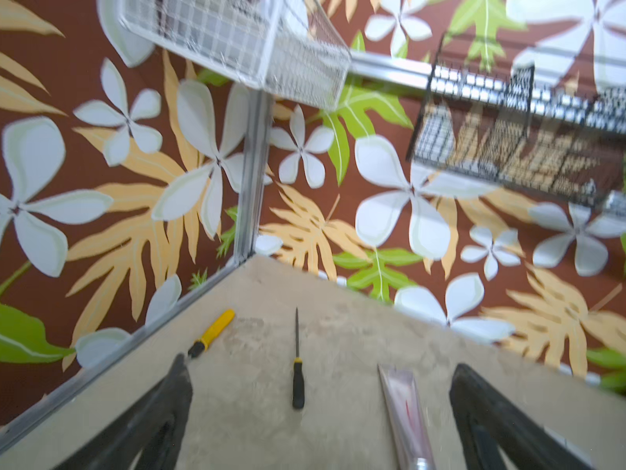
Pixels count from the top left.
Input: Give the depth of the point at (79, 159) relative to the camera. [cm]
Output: Looks like 27 cm.
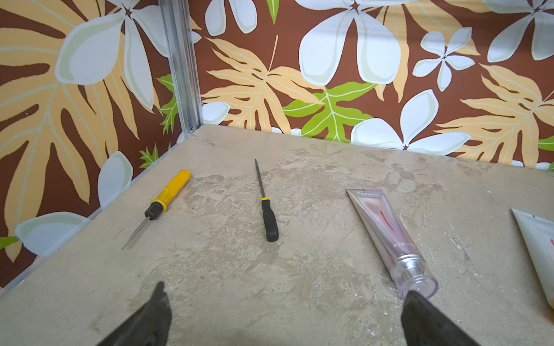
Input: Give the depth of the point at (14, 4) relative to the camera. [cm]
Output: Looks like 24 cm.
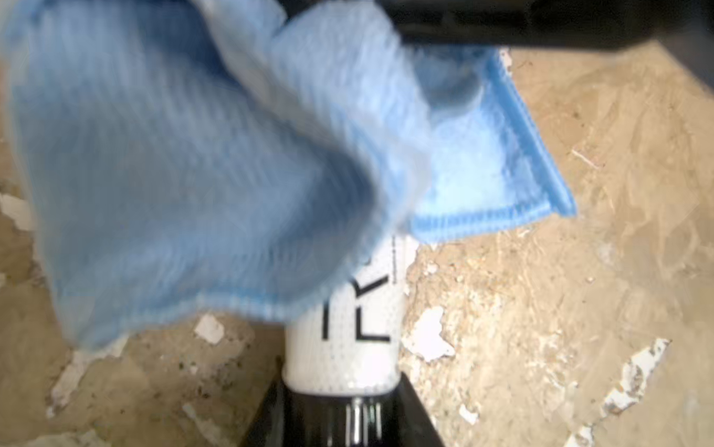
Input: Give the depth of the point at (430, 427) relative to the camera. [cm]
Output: Looks like 7 cm.
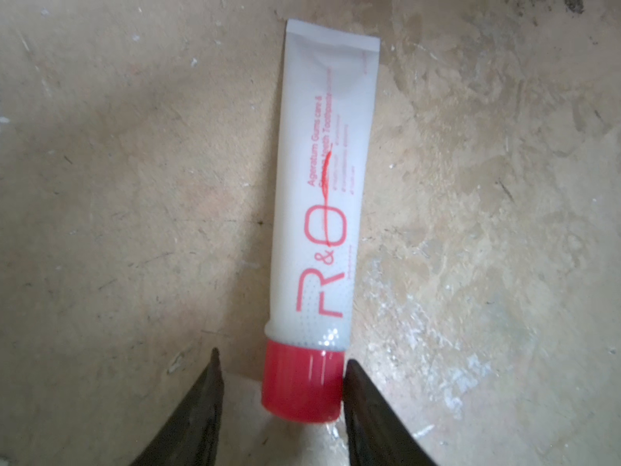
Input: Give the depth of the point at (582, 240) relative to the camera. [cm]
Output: Looks like 16 cm.
